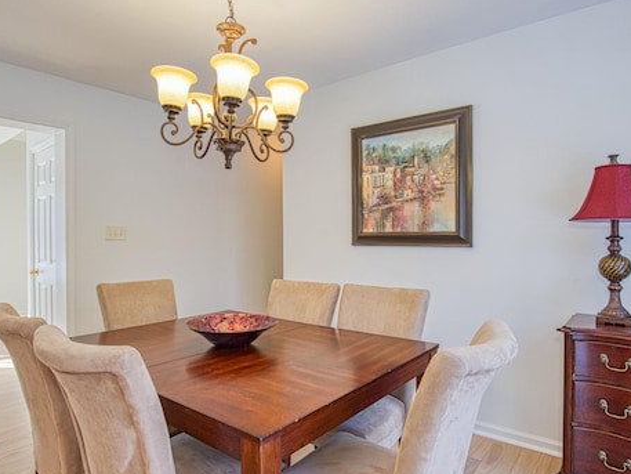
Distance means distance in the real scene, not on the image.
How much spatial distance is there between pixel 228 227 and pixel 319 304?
2.13 meters

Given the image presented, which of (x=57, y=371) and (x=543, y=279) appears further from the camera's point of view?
(x=543, y=279)

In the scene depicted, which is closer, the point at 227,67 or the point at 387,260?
the point at 227,67

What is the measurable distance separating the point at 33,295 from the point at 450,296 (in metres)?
3.59

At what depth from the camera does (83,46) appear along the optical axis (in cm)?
251

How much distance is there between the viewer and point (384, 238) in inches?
116

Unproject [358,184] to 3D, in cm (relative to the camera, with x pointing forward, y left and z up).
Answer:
(307, -31, 38)

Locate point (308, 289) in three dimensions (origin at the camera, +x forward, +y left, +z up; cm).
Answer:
(242, 4, -31)

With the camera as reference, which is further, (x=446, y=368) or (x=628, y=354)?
(x=628, y=354)

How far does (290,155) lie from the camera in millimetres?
3528

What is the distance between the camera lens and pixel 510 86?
2.50 m

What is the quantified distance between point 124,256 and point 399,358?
2642 mm

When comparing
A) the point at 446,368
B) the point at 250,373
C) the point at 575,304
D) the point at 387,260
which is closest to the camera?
the point at 446,368

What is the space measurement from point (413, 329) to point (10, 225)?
6.54m

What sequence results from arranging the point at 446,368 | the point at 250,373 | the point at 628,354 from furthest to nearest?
1. the point at 628,354
2. the point at 250,373
3. the point at 446,368

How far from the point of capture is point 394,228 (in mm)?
2912

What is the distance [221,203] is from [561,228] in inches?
116

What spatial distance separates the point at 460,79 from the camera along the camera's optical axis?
267cm

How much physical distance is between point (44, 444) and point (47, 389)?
10.9 inches

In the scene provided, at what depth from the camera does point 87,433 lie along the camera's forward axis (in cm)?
106

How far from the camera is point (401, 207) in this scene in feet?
9.42

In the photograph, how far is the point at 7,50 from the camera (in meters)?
2.54

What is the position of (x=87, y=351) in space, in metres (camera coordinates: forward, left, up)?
(0.92, 0.53, -0.27)
